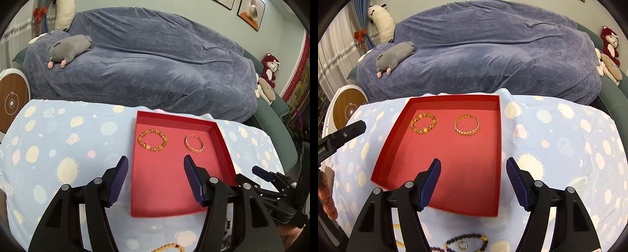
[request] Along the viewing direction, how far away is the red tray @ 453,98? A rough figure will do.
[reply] 28 centimeters.
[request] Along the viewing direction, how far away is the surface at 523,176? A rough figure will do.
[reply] 8 centimeters.
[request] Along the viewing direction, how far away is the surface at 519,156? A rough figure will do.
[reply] 21 centimeters.
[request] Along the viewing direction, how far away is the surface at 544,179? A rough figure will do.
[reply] 19 centimeters.
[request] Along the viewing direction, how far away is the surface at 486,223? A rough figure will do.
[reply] 15 centimeters.
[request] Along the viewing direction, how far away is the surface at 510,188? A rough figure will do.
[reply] 18 centimeters.
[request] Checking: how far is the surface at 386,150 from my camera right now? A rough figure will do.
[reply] 21 centimeters.
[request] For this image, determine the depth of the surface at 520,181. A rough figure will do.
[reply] 8 centimeters.
